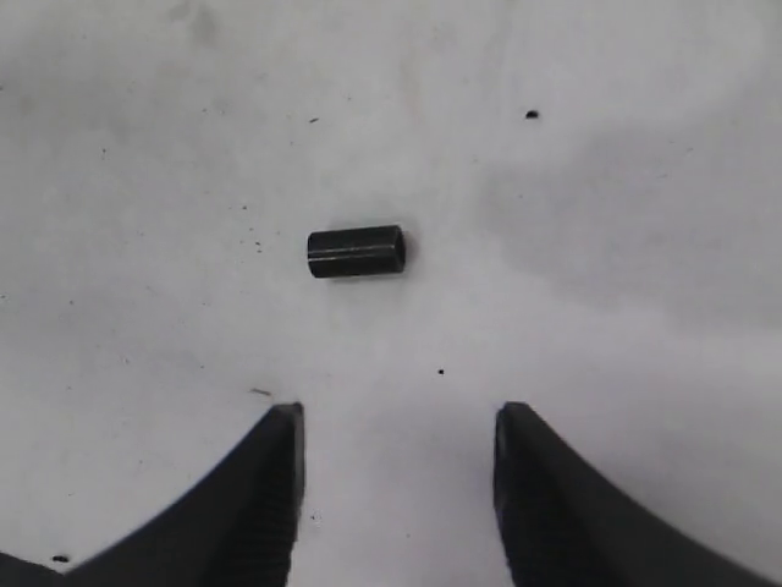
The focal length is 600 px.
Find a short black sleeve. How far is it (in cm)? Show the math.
Position in the image: (354, 253)
Edges: (307, 255), (405, 248)
Size in pixels = √((405 - 307)² + (255 - 248)²) = 98 px
Actual size ≈ 3.8 cm
Distance = focal length · actual size / size in pixels = 600 · 3.8 / 98 = 23.3 cm
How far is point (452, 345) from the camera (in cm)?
23.4
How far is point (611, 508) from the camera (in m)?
0.07
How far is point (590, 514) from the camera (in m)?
0.07
